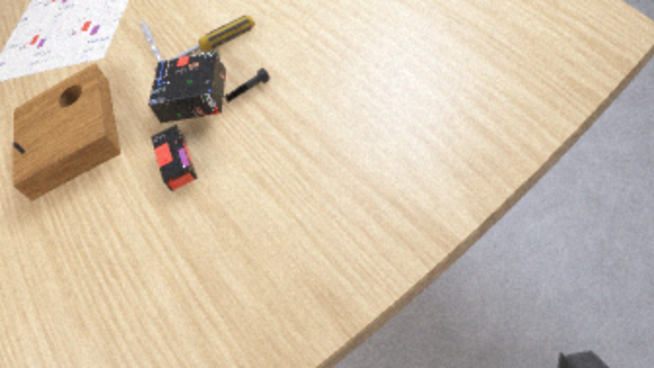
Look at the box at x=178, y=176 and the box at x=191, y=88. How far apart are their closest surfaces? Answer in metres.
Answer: 0.018 m
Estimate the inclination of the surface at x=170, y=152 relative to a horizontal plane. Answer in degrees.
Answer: 0°
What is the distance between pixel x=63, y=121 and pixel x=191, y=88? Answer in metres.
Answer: 0.139 m
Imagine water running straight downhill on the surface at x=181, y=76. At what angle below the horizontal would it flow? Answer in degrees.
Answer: 0°
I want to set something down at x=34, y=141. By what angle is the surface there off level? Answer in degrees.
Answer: 1°
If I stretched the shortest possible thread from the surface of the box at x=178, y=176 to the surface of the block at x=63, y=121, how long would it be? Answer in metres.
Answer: 0.041 m
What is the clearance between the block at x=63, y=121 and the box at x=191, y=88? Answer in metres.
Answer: 0.046 m
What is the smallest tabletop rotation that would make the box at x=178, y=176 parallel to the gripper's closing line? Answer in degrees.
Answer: 67°
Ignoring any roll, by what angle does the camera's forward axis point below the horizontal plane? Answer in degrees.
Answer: 59°
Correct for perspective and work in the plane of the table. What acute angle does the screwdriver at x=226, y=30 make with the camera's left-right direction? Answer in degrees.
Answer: 28°
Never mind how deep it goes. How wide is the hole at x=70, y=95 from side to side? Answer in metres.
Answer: 0.029 m
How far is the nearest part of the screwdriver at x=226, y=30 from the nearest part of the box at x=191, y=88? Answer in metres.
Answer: 0.013 m
